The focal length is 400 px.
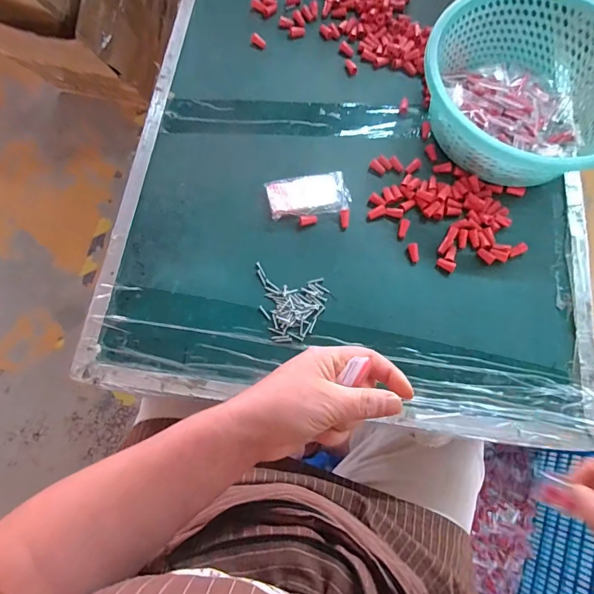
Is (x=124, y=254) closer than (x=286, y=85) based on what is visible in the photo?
Yes

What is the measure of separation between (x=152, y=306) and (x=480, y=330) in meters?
0.395

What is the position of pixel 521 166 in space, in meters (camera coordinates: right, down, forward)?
(0.275, -0.159, 0.492)

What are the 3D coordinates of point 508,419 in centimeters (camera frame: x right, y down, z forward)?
(24.1, 14.0, 45.8)

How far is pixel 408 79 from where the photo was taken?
23.69 inches

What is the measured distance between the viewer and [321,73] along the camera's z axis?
0.604m

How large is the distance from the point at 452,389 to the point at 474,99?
38.8 centimetres

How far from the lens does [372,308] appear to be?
1.619 feet

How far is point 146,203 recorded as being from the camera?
0.527 m

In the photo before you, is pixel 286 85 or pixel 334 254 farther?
pixel 286 85

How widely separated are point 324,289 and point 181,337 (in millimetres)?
179

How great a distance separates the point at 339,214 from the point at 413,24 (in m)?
0.348

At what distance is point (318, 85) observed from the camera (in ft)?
1.956

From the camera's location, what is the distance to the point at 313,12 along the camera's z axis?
2.068ft

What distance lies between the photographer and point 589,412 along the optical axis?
460 millimetres

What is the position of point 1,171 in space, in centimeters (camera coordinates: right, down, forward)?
(-101.5, -43.1, 137.9)

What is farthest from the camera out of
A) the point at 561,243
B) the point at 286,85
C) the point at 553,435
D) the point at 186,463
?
the point at 286,85

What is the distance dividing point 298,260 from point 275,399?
25.6 cm

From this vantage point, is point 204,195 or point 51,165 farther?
point 51,165

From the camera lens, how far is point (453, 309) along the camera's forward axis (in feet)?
1.626

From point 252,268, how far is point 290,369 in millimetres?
225

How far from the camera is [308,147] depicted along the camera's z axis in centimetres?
55.4

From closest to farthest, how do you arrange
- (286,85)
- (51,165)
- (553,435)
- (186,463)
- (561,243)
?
1. (186,463)
2. (553,435)
3. (561,243)
4. (286,85)
5. (51,165)
